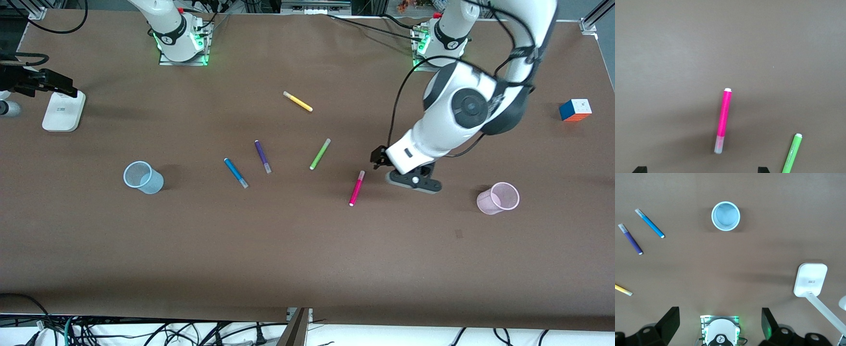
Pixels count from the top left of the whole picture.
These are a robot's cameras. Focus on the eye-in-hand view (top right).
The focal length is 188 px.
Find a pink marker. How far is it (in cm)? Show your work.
Location: (723, 119)
Opposite edges: (717, 154), (728, 88)
Size in the image = √((728 − 717)² + (154 − 88)²) = 67 px
Actual size ≈ 13.4 cm
Depth = focal length × actual size / size in the image = 188 × 13.4 / 67 = 37.6 cm
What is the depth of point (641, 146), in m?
0.36
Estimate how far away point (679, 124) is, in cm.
37.0
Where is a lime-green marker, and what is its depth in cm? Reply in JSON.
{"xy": [790, 160], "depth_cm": 40.6}
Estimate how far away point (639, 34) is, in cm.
34.1
